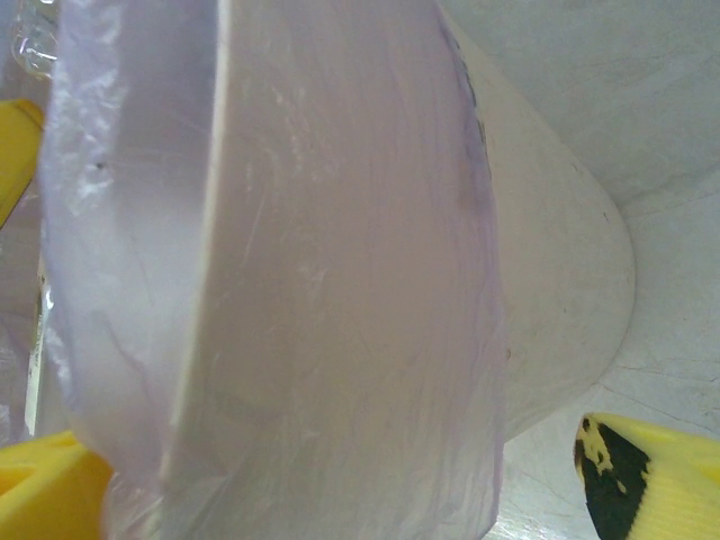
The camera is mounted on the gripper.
> How much further from the lens than the point at (624, 424) is the point at (563, 119)?
(A) 0.237 meters
(B) 0.351 meters
(A)
> how about the point at (657, 224), is it farther than 0.2 meters from the camera
(A) No
(B) Yes
(B)
> Say which is nearer to the lens: the point at (119, 133) or the point at (623, 30).
(A) the point at (623, 30)
(B) the point at (119, 133)
(B)
> Along the viewing direction, how far away is the point at (698, 78)?
(A) 0.266 meters
(B) 0.376 meters
(A)
> How far is the point at (626, 408) from me, looking through this camera?
(A) 0.593 meters
(B) 0.060 meters
(C) 0.276 meters
(D) 0.129 meters
(C)
> Can you estimate how far the point at (698, 78) is from the point at (119, 133)?
(A) 0.512 meters
(B) 0.332 meters
(B)
> The point at (626, 408) from the point at (657, 224), distance?
(A) 0.029 meters
(B) 0.058 meters
(C) 0.117 meters
(C)
